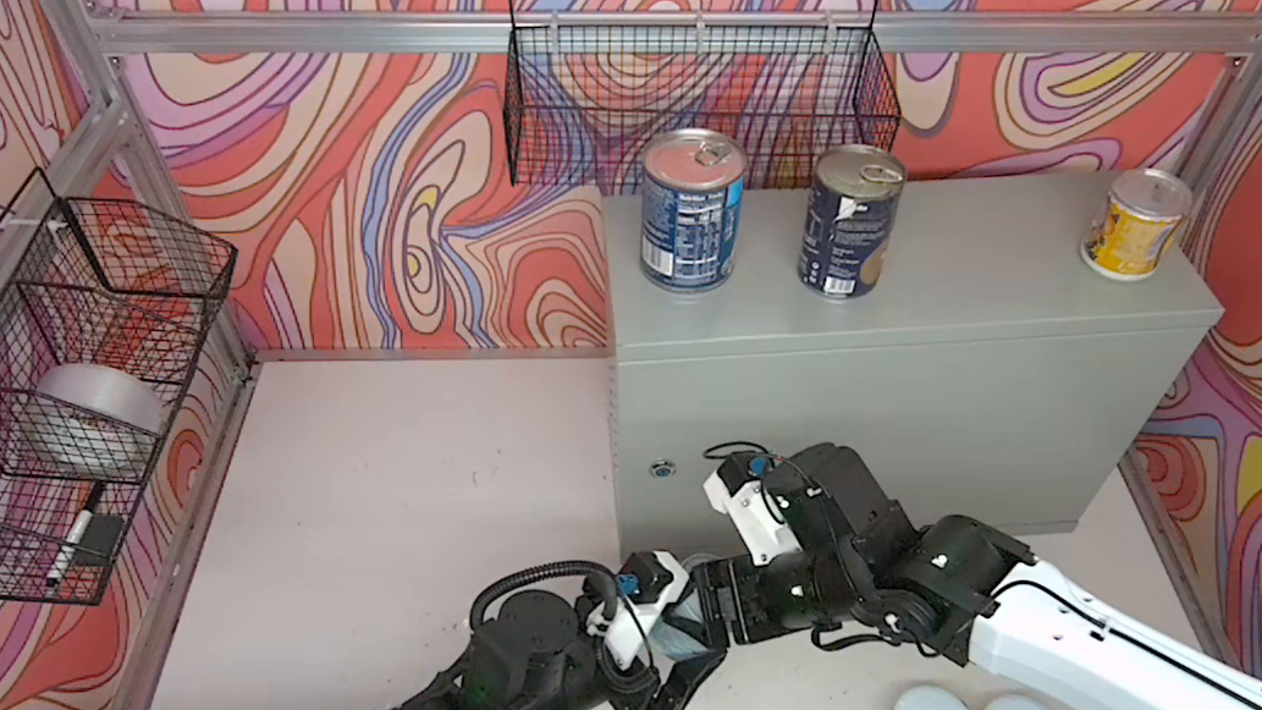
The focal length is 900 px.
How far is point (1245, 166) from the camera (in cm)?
99.7
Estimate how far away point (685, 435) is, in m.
0.930
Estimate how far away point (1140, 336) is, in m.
0.807
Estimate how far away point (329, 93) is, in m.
0.998
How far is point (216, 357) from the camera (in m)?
1.228
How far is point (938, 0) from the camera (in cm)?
94.6
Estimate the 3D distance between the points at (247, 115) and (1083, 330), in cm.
90.8
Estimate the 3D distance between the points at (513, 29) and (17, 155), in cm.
48.2
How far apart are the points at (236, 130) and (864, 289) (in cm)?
73.0
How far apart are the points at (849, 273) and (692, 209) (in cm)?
15.4
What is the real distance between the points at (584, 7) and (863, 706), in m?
0.781
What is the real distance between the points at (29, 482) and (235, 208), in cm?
46.3
